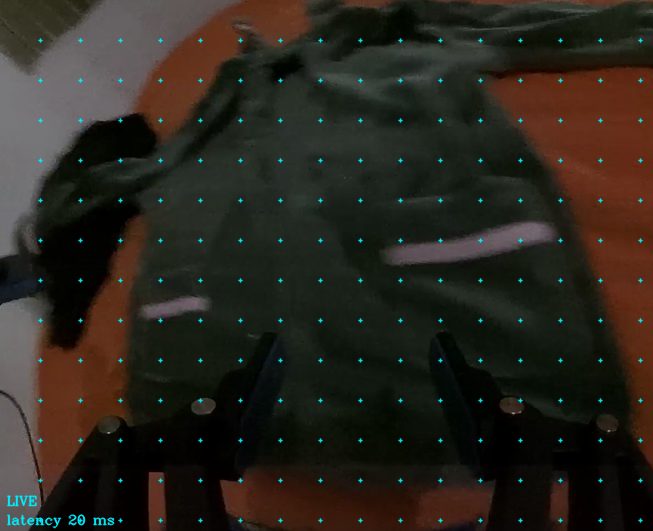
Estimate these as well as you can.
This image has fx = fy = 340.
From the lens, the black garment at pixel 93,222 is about 494 mm away.
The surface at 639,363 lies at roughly 149 mm from the camera.
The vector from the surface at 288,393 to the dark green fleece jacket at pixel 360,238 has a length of 141 mm.
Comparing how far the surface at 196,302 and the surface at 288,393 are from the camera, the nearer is the surface at 288,393.
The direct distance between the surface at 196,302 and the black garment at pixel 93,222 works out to 337 mm.
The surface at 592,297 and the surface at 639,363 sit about 63 mm from each other.
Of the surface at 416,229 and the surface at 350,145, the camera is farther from the surface at 350,145.
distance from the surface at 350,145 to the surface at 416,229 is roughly 121 mm
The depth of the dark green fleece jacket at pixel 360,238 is 279 mm.
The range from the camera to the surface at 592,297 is 179 mm.
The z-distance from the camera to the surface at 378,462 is 211 mm.
